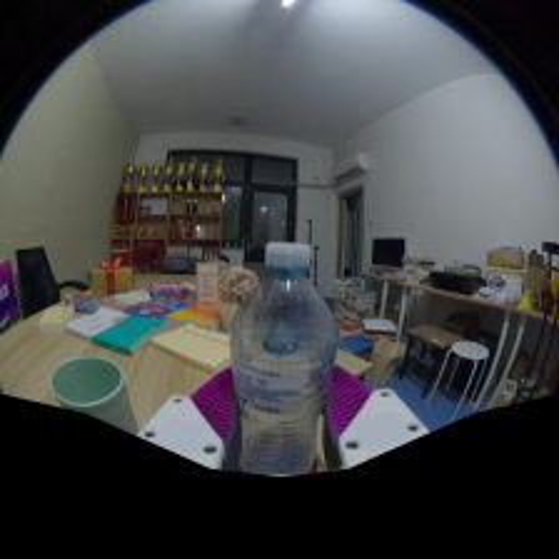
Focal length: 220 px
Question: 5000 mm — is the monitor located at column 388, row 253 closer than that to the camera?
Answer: Yes.

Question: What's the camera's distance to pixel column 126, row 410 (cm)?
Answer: Roughly 11.6 cm.

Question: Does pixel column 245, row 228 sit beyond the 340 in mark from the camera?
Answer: No.

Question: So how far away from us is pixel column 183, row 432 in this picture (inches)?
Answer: Roughly 2.5 in.

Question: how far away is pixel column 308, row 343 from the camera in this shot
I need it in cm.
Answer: Roughly 9.1 cm.

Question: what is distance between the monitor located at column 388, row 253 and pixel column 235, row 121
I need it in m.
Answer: Roughly 3.065 m.

